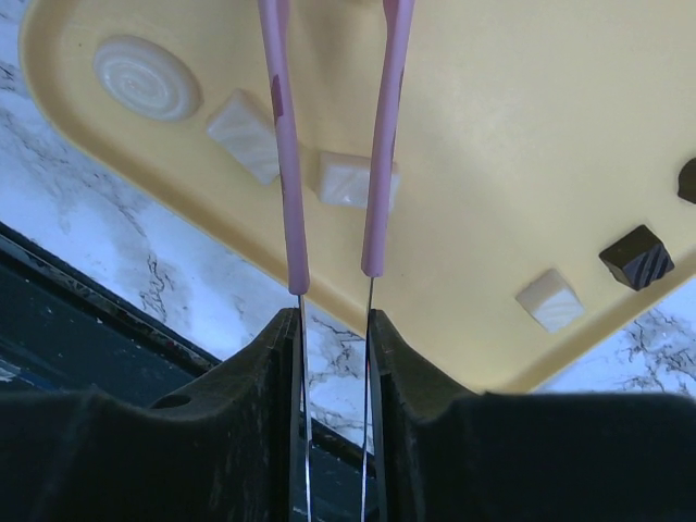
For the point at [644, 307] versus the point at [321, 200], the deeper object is the point at [644, 307].
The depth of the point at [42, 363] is 241 millimeters.
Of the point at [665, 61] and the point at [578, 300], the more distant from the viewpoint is the point at [578, 300].
